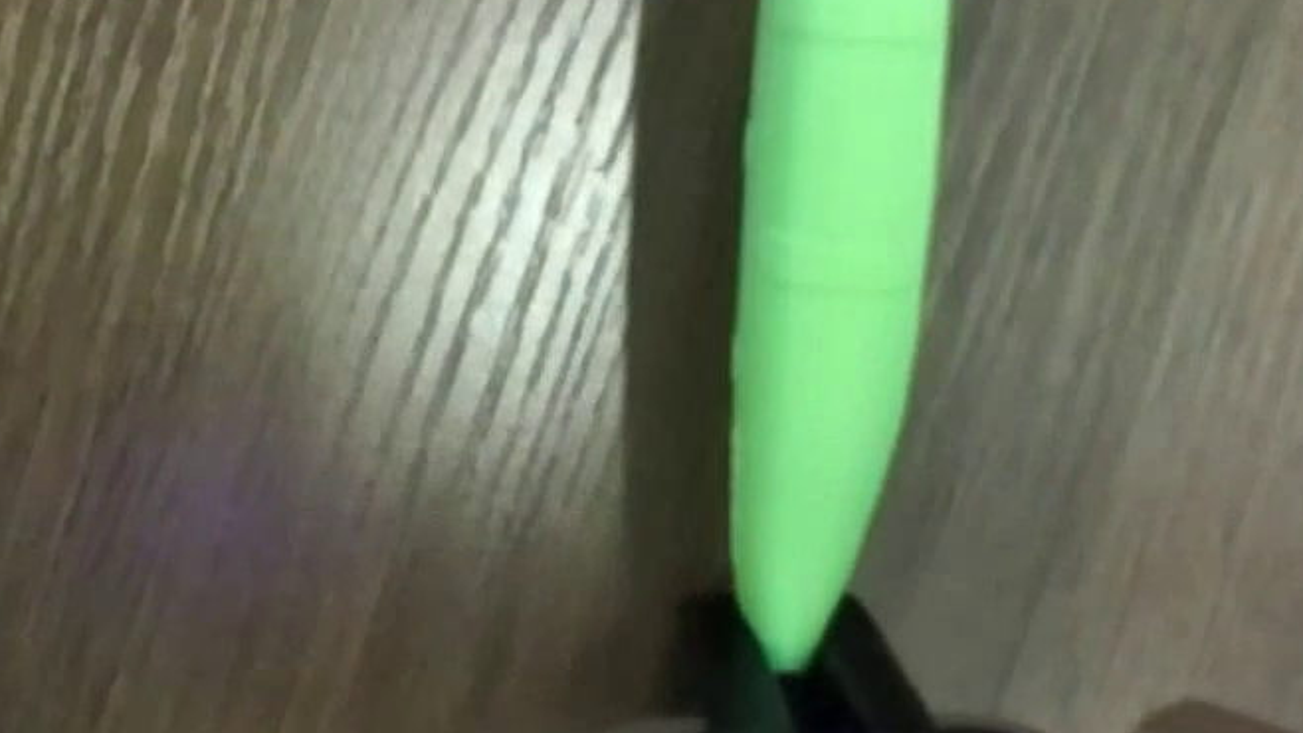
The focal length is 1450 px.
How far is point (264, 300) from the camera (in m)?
0.157
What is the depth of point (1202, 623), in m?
0.196
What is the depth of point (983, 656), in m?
0.187
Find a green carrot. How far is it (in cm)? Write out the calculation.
Position in the image: (842, 191)
Endpoints: (742, 237), (927, 251)
Span in pixels = sqrt((927 - 742)**2 + (251 - 237)**2) = 186 px
Actual span ~ 1.9 cm
Distance from the camera = focal length * actual span / span in pixels = 1450 * 1.9 / 186 = 14.8 cm
